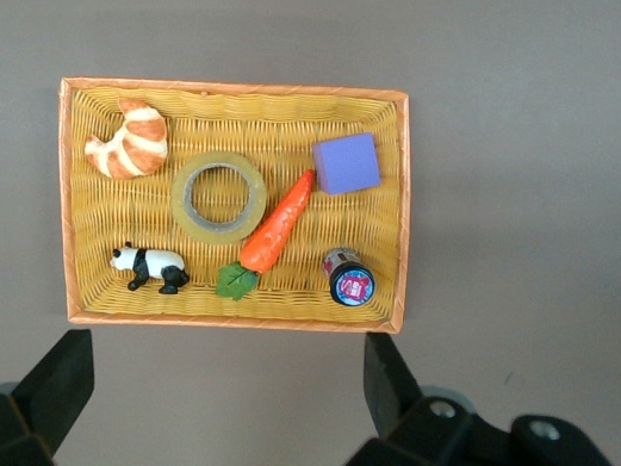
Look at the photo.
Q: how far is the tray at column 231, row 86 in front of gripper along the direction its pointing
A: Approximately 36.5 centimetres.
